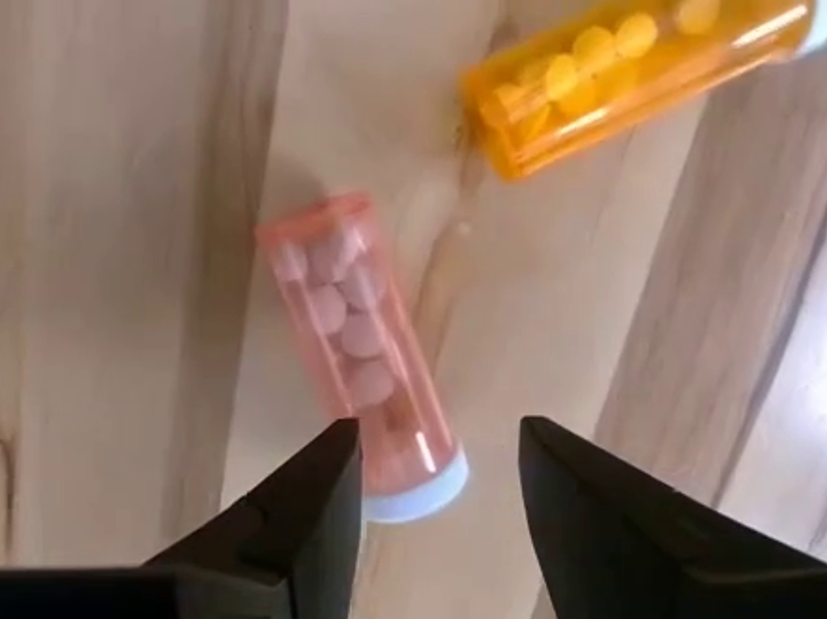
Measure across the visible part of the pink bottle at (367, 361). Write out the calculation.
Physical size ≈ 2.1 cm
Edge pixels: (317, 380), (415, 343)
Apparent size = sqrt((415 - 317)^2 + (380 - 343)^2) = 105 px
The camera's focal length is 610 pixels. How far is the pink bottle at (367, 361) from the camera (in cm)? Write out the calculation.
Depth = focal length * physical size / apparent size = 610 * 2.1 / 105 = 12.2 cm
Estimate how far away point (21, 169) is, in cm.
11.3
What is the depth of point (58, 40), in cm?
10.7
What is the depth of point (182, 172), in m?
0.12
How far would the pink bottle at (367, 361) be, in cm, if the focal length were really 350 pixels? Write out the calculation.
Depth = focal length * physical size / apparent size = 350 * 2.1 / 105 = 7.0 cm
